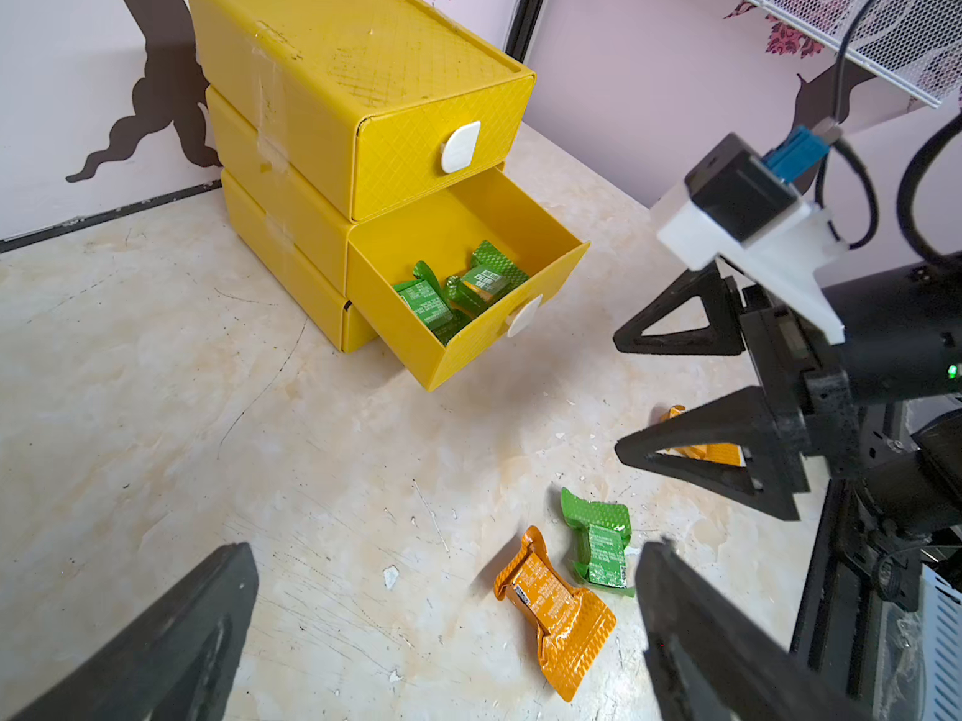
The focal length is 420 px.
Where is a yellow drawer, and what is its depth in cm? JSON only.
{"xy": [325, 305], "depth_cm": 36.5}
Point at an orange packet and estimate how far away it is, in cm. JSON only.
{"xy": [570, 616], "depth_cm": 30.2}
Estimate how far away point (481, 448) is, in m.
0.382
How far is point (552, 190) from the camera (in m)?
0.672
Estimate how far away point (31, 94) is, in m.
0.380
